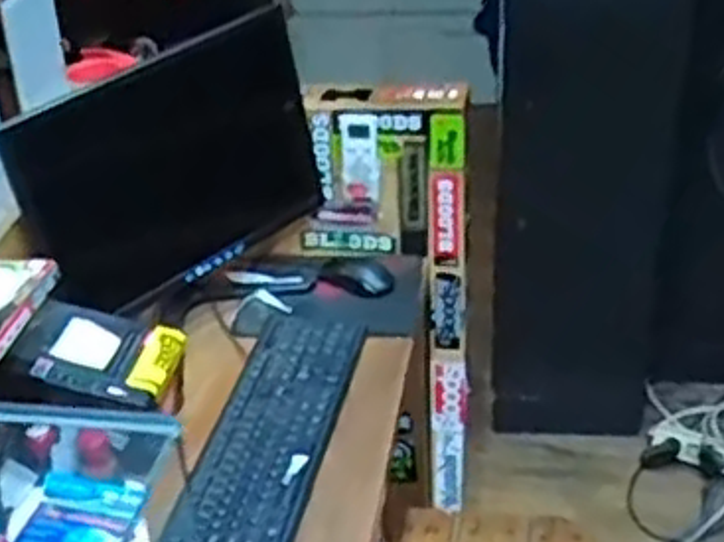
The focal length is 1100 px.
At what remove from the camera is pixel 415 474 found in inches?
73.77

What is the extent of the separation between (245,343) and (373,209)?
0.996 ft

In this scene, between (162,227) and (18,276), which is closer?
(18,276)

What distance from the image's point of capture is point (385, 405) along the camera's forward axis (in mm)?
1322

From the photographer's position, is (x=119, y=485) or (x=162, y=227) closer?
(x=119, y=485)

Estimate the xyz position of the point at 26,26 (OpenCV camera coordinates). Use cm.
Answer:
(-46.5, -33.7, 153.9)

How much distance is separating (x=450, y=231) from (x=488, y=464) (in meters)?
0.887

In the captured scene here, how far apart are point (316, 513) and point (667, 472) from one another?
1485 mm

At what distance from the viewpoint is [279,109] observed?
1731mm

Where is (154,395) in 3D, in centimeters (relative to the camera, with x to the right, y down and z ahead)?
(-24.1, 14.4, 126.3)

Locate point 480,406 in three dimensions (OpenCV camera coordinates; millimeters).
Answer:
(270, 313, 2523)

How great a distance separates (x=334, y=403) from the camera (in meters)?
1.340

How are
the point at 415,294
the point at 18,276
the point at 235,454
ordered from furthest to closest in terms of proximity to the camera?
the point at 415,294 → the point at 235,454 → the point at 18,276

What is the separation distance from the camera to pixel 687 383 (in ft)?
8.895

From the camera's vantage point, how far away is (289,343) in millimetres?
1452

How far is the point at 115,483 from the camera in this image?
1.211 meters

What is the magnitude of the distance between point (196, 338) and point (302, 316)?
152mm

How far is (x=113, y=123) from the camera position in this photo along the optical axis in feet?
5.656

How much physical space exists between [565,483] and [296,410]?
1265 millimetres

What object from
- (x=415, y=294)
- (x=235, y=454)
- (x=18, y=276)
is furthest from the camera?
(x=415, y=294)

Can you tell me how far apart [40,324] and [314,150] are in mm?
534

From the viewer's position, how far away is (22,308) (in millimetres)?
1112
